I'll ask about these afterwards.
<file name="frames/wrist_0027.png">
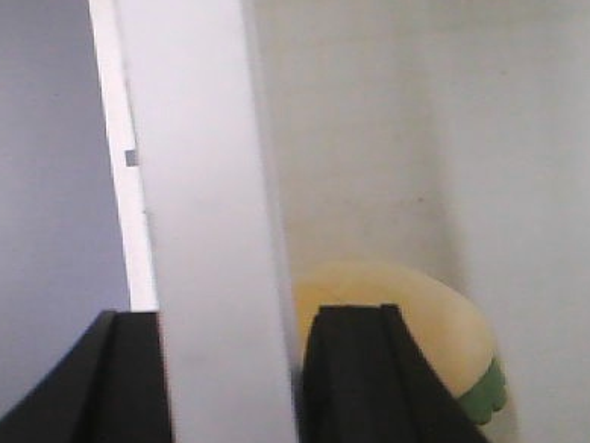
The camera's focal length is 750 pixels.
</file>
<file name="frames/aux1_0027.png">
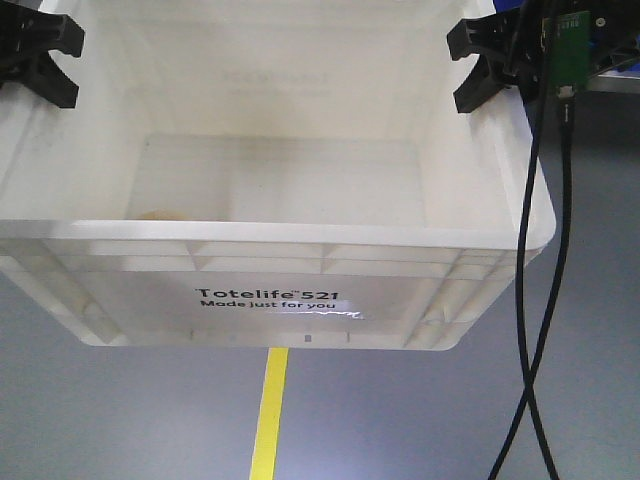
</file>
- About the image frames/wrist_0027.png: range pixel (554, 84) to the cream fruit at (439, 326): 5 in
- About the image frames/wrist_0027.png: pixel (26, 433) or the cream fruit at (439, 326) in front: pixel (26, 433)
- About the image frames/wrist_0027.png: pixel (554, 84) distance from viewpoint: 13 in
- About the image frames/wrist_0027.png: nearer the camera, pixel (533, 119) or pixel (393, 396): pixel (393, 396)
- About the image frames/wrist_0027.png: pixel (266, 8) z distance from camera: 13 in
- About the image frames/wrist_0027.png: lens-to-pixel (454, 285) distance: 13 in
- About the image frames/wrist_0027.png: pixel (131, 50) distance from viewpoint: 3 in
